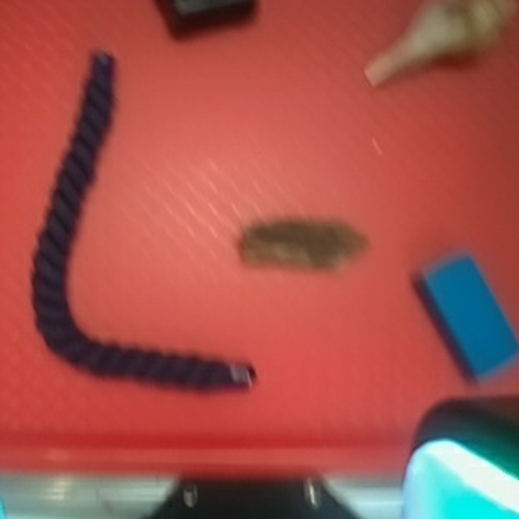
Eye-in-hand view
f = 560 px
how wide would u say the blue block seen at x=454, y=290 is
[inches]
1.2
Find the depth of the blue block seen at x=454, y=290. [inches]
10.6
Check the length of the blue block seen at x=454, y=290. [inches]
2.3
